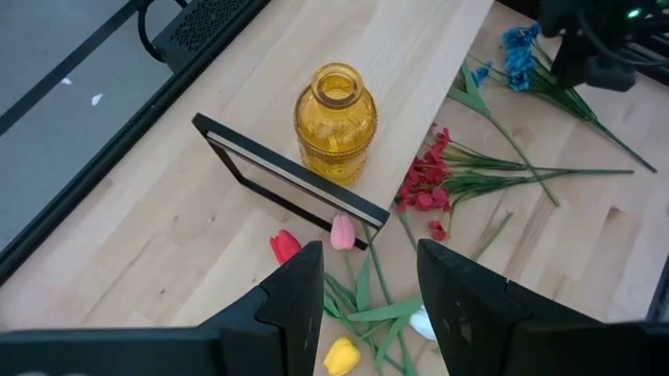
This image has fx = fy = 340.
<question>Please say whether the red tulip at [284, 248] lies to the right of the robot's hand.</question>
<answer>No</answer>
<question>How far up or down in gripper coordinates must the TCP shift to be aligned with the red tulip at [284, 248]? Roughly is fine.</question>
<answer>157 mm down</answer>
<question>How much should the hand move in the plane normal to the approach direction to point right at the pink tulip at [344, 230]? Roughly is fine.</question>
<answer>2 mm to the left, then 142 mm down</answer>
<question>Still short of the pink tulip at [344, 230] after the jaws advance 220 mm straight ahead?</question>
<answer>Yes</answer>
